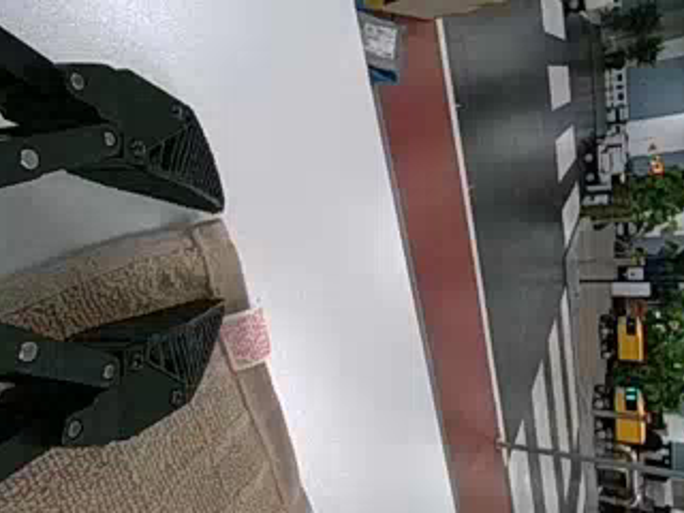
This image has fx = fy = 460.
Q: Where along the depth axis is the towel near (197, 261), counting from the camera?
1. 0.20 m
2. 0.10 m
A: 1. 0.20 m
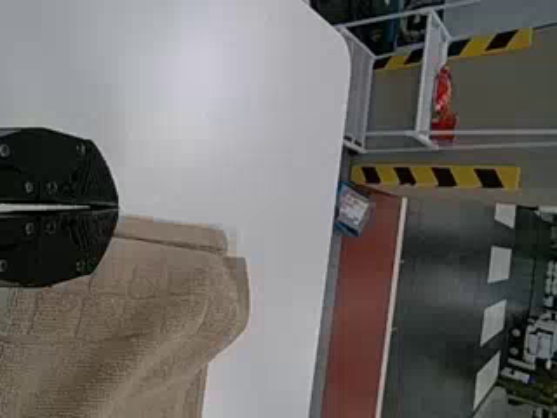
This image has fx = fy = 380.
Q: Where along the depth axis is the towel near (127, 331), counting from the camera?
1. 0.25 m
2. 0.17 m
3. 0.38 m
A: 1. 0.25 m
